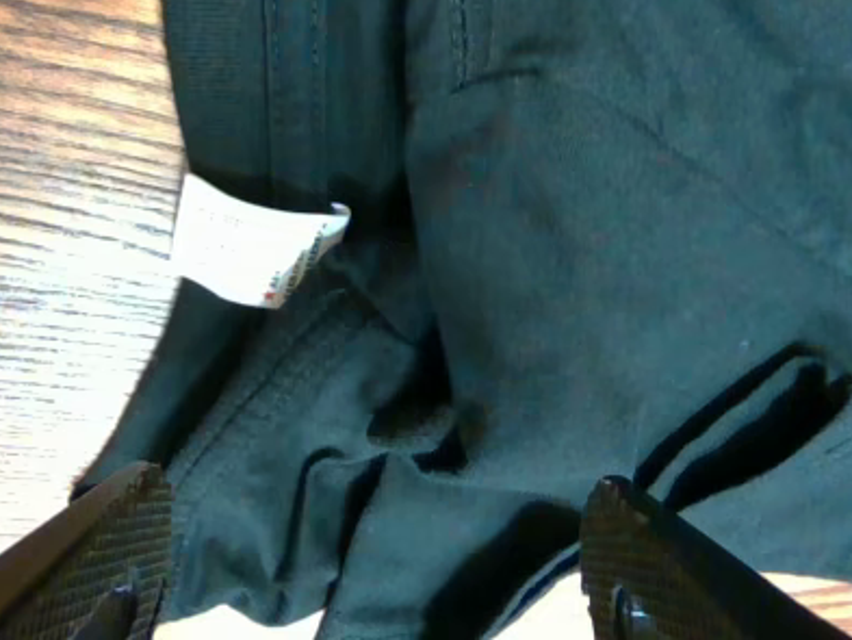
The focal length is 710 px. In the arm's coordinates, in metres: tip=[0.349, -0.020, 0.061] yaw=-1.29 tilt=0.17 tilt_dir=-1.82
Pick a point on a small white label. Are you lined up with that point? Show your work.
Small white label: at (246, 248)
Spot straight below the gripper: (332, 253)
Offset right in the picture: about -0.018 m
Offset up in the picture: about 0.002 m
Picture right, in the arm's axes = (cos(yaw), sin(yaw)) = (cos(-1.29), sin(-1.29)) = (0.277, -0.961)
Picture up, in the arm's axes = (-sin(yaw), cos(yaw)) = (0.961, 0.277)
Move = offset right * picture right + offset up * picture up = -0.018 * (0.277, -0.961) + 0.002 * (0.961, 0.277) = (-0.003, 0.018) m
Target = tip + move = (0.349, -0.020) + (-0.003, 0.018) = (0.346, -0.002) m
Distance to move = sqrt((-0.003)^2 + 0.018^2) = 0.018 m
Lined up (within 0.02 m)? 0.018 < 0.02, so yes
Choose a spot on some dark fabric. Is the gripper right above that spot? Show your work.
Dark fabric: at (666, 90)
Spot straight below the gripper: (332, 253)
Offset right in the picture: about 0.069 m
Offset up in the picture: about 0.033 m
Picture right, in the arm's axes = (cos(yaw), sin(yaw)) = (cos(-1.29), sin(-1.29)) = (0.277, -0.961)
Picture up, in the arm's axes = (-sin(yaw), cos(yaw)) = (0.961, 0.277)
Move = offset right * picture right + offset up * picture up = 0.069 * (0.277, -0.961) + 0.033 * (0.961, 0.277) = (0.051, -0.057) m
Target = tip + move = (0.349, -0.020) + (0.051, -0.057) = (0.400, -0.077) m
Distance to move = sqrt(0.051^2 + (-0.057)^2) = 0.076 m
Lined up (within 0.02 m)? 0.076 >= 0.02, so no
